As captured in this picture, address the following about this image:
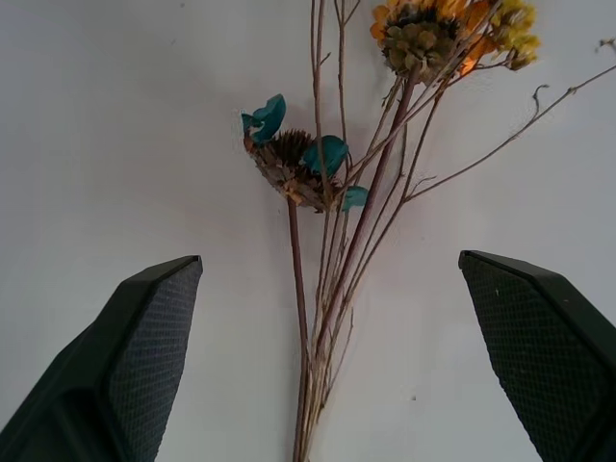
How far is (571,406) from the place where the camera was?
0.06 metres

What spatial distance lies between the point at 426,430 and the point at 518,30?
149 mm

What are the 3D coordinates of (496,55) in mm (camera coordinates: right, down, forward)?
(67, -60, 131)

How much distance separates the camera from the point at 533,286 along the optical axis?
0.07 metres

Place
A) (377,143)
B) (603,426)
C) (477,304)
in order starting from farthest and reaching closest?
(377,143), (477,304), (603,426)

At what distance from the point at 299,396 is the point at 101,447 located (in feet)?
0.33

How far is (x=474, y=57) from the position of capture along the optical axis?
0.414 feet

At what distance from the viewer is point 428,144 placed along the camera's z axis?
13.9 cm

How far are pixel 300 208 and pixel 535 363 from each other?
0.09m

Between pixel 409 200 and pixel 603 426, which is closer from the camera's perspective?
pixel 603 426

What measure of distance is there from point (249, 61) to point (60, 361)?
125mm

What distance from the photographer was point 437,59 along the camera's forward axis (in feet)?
0.41

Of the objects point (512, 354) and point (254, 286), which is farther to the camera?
point (254, 286)

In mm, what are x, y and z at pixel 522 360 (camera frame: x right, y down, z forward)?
(44, 27, 76)

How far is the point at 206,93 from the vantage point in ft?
0.49

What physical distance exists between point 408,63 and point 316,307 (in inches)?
3.64

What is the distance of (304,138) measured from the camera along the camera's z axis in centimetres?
13.0

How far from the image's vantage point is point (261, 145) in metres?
0.13

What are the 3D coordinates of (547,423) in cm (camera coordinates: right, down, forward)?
(4.5, 3.6, 6.8)

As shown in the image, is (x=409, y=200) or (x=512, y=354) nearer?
(x=512, y=354)

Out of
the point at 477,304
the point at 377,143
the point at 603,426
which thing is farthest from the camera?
the point at 377,143

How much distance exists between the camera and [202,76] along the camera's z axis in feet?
0.49
